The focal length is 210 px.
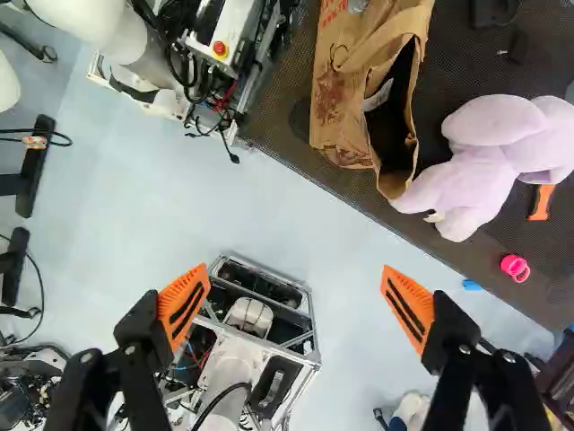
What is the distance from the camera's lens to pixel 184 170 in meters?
1.128

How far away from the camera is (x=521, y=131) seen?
0.321 m

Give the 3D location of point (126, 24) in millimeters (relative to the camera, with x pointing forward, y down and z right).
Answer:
(388, -383, -322)

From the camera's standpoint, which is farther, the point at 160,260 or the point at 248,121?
the point at 160,260

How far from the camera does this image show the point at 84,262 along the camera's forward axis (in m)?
1.256

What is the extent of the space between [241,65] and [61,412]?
72.5 cm

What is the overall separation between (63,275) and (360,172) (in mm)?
1797

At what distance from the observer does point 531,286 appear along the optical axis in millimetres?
585

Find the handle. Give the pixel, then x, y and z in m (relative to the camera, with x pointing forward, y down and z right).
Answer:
(392, 43), at (0.180, -0.156, 0.084)

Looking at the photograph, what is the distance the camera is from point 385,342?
1421 millimetres

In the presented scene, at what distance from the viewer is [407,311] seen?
0.457ft

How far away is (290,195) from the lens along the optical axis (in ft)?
3.826

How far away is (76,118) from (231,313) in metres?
1.268

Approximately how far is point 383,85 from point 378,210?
0.353 m

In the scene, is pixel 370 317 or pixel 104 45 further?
pixel 370 317

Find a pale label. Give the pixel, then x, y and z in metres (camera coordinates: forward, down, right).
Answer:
(377, 95), at (0.238, -0.145, 0.092)

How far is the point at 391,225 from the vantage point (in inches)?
21.48

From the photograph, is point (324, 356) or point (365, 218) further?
point (324, 356)

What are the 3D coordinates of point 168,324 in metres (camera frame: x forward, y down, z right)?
(0.121, 0.056, -0.072)
